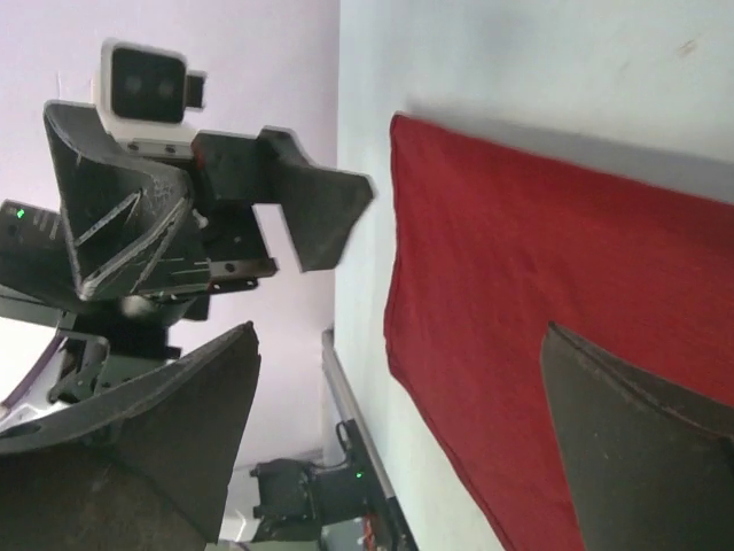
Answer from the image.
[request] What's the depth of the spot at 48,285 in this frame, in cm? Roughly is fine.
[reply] 31 centimetres.
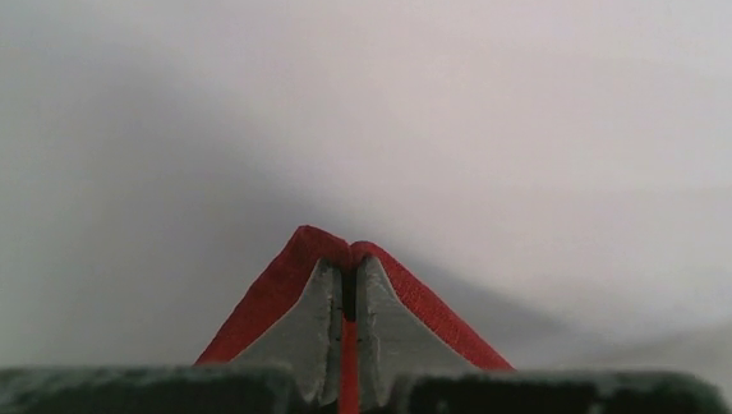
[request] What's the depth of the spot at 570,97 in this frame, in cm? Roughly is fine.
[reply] 44 centimetres.
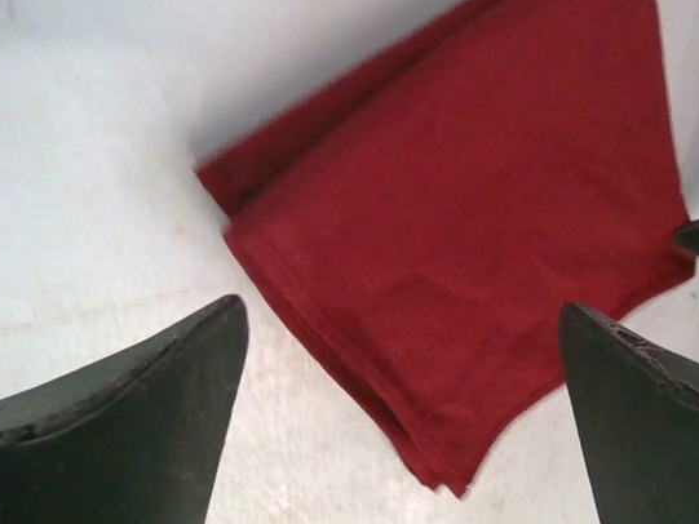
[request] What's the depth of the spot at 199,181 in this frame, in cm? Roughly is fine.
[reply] 22 centimetres.
